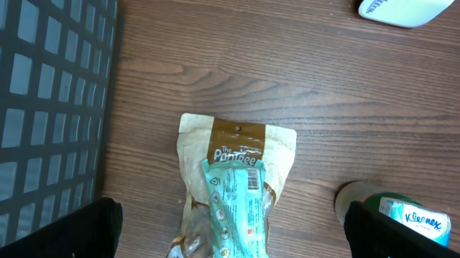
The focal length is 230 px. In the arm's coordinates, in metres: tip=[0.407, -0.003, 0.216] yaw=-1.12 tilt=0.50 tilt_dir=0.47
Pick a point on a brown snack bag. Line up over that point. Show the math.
Brown snack bag: pixel (218, 140)
Spot straight below the gripper: (231, 164)
Offset right in the picture ~ -0.016 m
Offset up in the picture ~ 0.028 m
Picture right, in the arm's axes = (cos(yaw), sin(yaw)) = (cos(-1.12), sin(-1.12)) = (0.436, -0.900)
Picture up, in the arm's axes = (-sin(yaw), cos(yaw)) = (0.900, 0.436)
Move = offset right * picture right + offset up * picture up = -0.016 * (0.436, -0.900) + 0.028 * (0.900, 0.436) = (0.018, 0.027) m
Target = tip + move = (0.407, -0.003) + (0.018, 0.027) = (0.425, 0.024) m
Length of the move = sqrt(0.018**2 + 0.027**2) = 0.032 m
Lined up already (within 0.02 m)? 0.032 >= 0.02, so no
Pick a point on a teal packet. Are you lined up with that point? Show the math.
Teal packet: pixel (235, 178)
Spot straight below the gripper: (231, 164)
Offset right in the picture ~ 0.005 m
Offset up in the picture ~ -0.016 m
Picture right, in the arm's axes = (cos(yaw), sin(yaw)) = (cos(-1.12), sin(-1.12)) = (0.436, -0.900)
Picture up, in the arm's axes = (-sin(yaw), cos(yaw)) = (0.900, 0.436)
Move = offset right * picture right + offset up * picture up = 0.005 * (0.436, -0.900) + (-0.016) * (0.900, 0.436) = (-0.012, -0.011) m
Target = tip + move = (0.407, -0.003) + (-0.012, -0.011) = (0.395, -0.014) m
Length of the move = sqrt((-0.012)**2 + (-0.011)**2) = 0.016 m
Lined up (within 0.02 m)? 0.016 < 0.02, so yes
